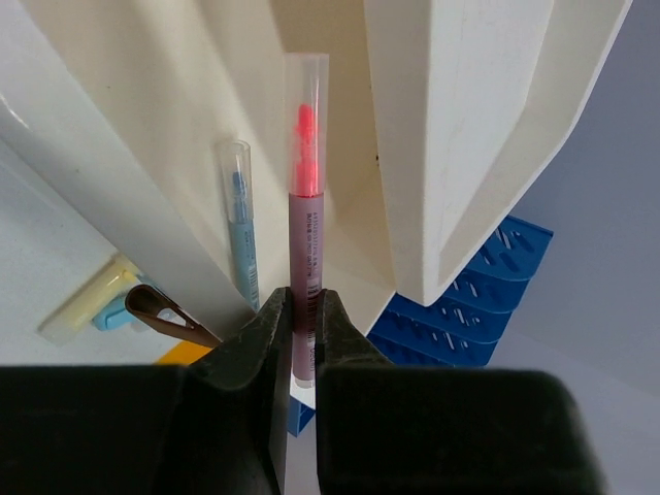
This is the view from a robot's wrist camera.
<question>From the wrist camera, does the blue pen show up left or right of the gripper?</question>
<answer>left</answer>
<question>From the wrist camera, does the yellow marker at (116, 278) show up left or right of the gripper?</question>
<answer>left</answer>
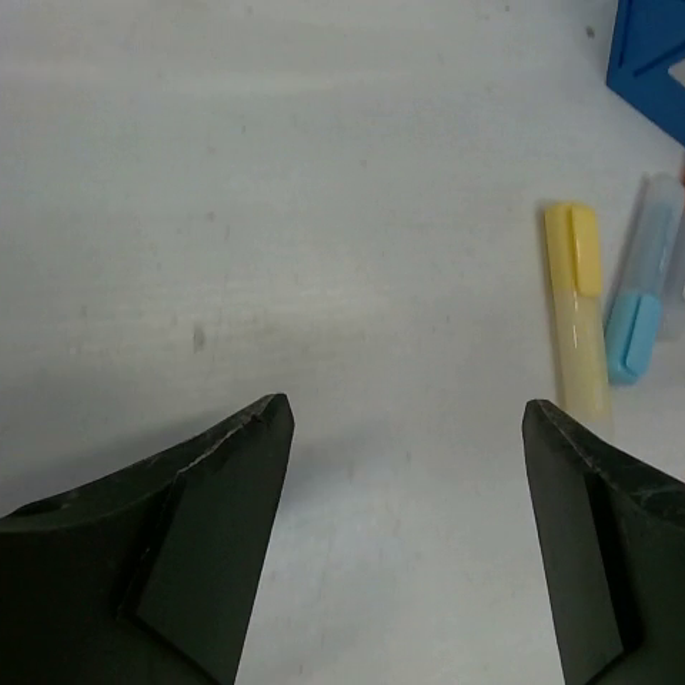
<question>From the wrist camera, does the blue pen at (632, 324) show up left or right of the gripper?</question>
<answer>right</answer>
